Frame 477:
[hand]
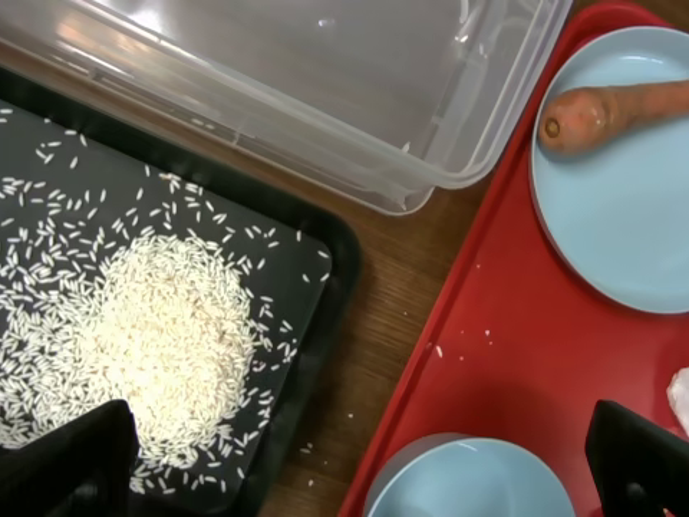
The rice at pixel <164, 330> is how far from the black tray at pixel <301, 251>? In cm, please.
8.5
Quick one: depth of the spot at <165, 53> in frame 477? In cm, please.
17.4
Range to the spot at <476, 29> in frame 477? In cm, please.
29.3
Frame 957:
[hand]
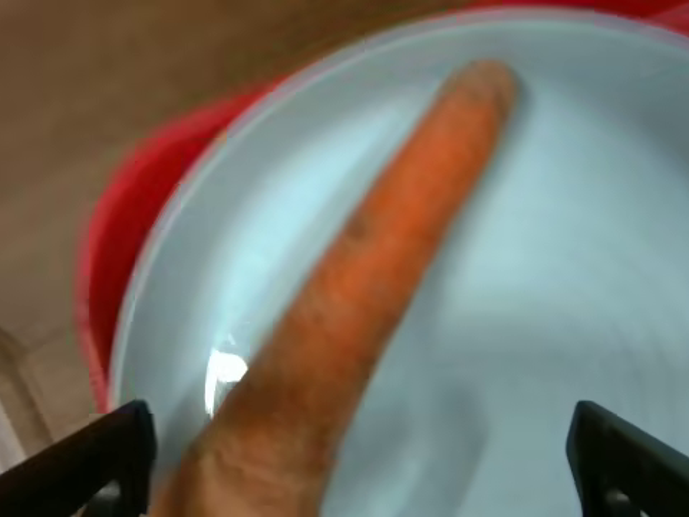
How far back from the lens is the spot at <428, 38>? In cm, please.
11.0
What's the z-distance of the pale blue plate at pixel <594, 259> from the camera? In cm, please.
11.8
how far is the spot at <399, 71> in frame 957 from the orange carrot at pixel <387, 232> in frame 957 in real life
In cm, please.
4.1
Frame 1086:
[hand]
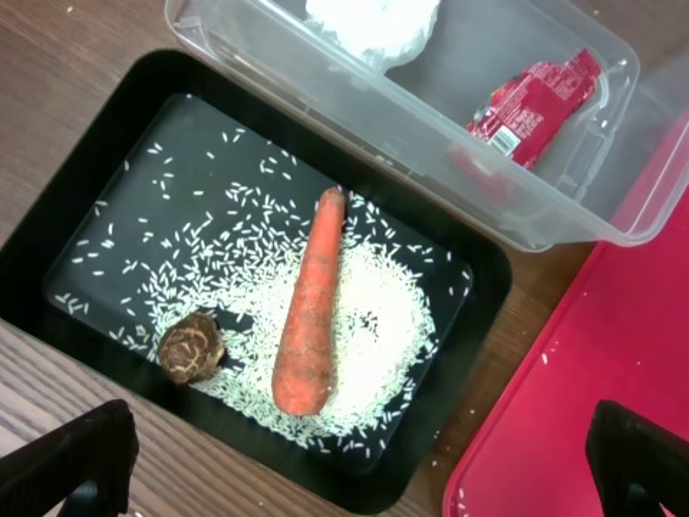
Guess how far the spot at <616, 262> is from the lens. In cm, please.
34.4
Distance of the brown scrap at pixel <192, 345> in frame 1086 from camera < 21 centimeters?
Nope
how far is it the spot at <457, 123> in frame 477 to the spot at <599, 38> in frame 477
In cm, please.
10.6
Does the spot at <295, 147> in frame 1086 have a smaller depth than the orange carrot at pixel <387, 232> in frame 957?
Nope
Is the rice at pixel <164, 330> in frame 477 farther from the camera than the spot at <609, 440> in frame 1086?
Yep
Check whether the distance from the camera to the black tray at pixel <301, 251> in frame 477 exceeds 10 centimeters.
Yep
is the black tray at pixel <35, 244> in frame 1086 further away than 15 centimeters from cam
Yep
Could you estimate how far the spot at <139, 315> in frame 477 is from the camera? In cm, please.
25.6
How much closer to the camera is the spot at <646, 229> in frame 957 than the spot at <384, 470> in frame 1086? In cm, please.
18.5
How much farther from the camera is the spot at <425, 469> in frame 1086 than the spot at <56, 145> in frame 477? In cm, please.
6.0
